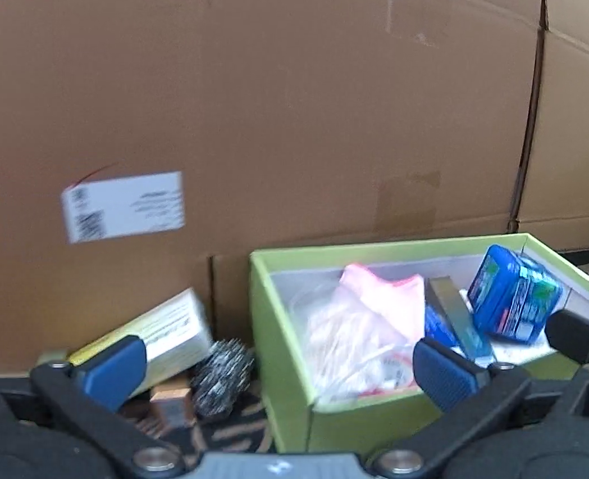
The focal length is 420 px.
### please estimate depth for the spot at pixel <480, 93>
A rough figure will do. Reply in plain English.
Looking through the camera, the spot at pixel <480, 93> is about 340 mm away.

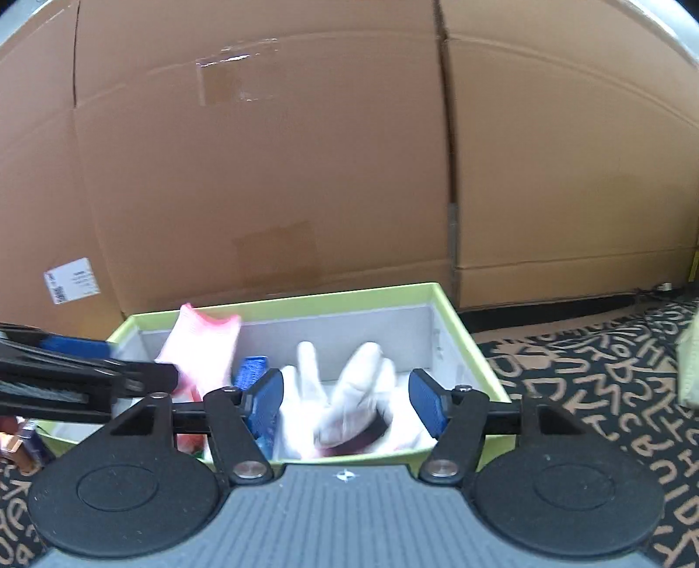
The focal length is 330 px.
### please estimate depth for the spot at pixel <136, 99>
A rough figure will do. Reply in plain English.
Looking through the camera, the spot at pixel <136, 99> is about 195 mm away.

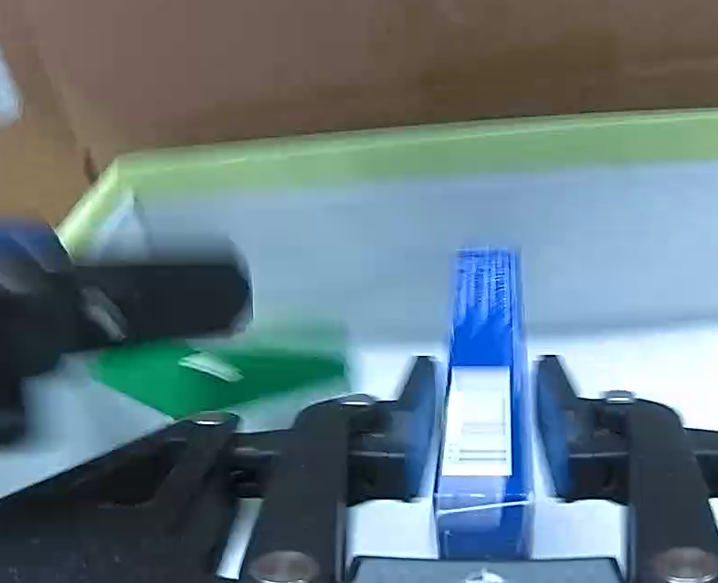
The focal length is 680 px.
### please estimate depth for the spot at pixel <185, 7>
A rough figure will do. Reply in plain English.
Looking through the camera, the spot at pixel <185, 7> is about 212 mm away.

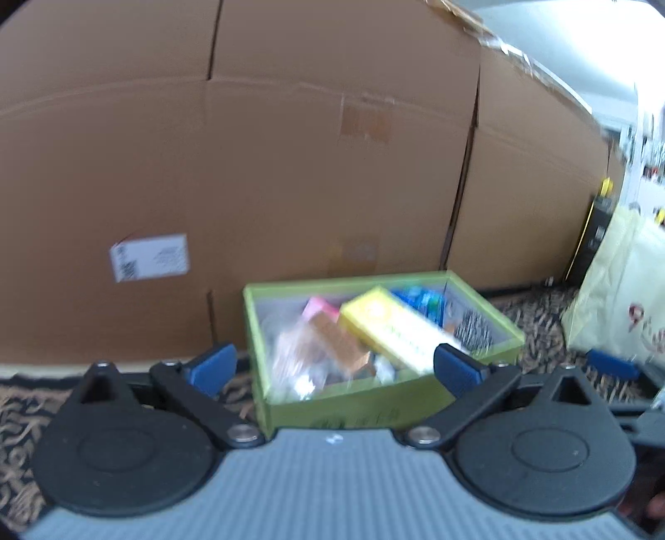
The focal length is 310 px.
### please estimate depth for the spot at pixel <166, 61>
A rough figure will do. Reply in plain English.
Looking through the camera, the spot at pixel <166, 61> is about 195 mm away.

